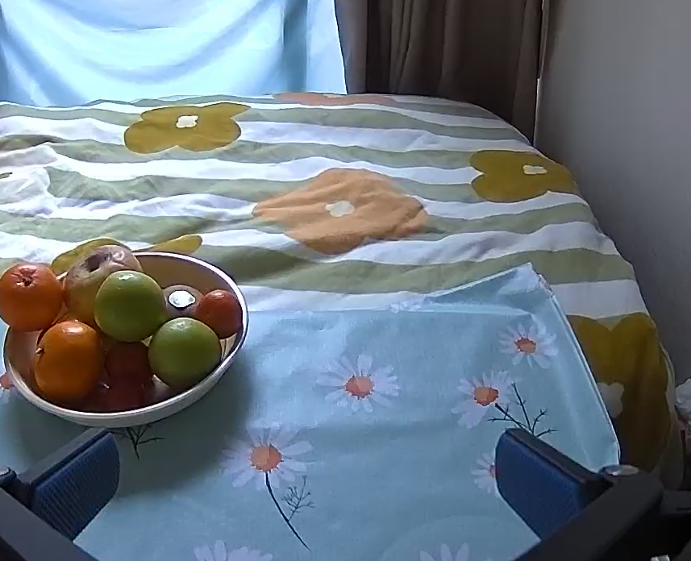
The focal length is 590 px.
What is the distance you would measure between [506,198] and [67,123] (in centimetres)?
98.3

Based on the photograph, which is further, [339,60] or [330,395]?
[339,60]

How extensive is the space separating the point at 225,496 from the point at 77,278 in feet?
0.714

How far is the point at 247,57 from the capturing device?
5.468ft

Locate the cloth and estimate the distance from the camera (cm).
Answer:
(376, 410), 44.3 cm

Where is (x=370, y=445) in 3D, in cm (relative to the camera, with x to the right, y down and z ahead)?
(1.9, 11.7, 41.7)

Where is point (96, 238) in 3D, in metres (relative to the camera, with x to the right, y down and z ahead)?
(-0.416, -0.071, 0.948)

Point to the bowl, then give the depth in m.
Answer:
[134, 414], 0.381 m

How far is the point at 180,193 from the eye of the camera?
1066 millimetres

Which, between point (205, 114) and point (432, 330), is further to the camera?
point (205, 114)

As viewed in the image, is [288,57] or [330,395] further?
[288,57]

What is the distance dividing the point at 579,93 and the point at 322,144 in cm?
64.0

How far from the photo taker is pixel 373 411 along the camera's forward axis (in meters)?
0.443

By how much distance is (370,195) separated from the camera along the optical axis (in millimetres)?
1060

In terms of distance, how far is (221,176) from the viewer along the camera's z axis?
1.112 metres

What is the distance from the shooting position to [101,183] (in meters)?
1.086

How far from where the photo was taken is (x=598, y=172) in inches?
50.05

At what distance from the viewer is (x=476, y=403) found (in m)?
0.452

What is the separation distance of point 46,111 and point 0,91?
48.3 centimetres
